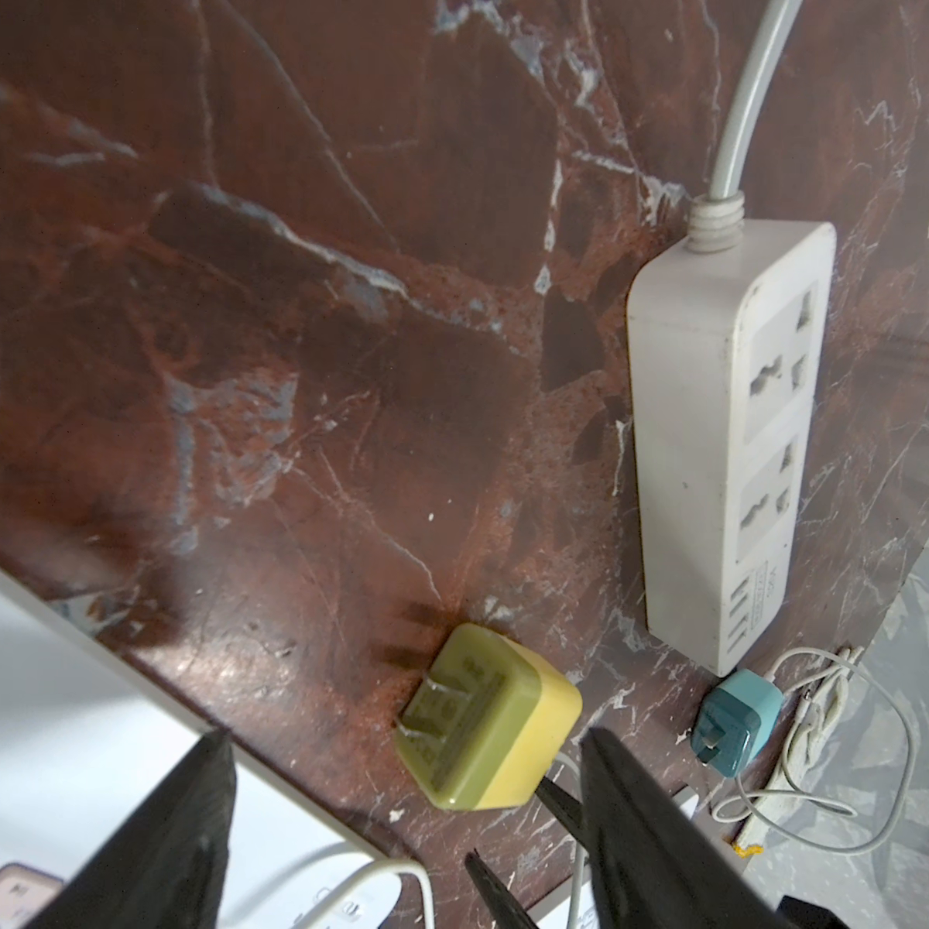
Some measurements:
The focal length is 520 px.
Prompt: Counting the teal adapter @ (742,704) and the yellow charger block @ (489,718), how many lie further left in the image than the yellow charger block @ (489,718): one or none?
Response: None

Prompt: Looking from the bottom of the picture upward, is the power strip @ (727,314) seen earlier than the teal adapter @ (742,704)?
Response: No

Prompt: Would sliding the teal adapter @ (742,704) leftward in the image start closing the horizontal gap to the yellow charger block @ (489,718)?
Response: Yes

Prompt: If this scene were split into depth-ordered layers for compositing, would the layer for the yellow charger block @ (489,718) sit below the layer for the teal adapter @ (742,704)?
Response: No

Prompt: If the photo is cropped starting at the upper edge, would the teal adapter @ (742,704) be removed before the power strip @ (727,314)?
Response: No

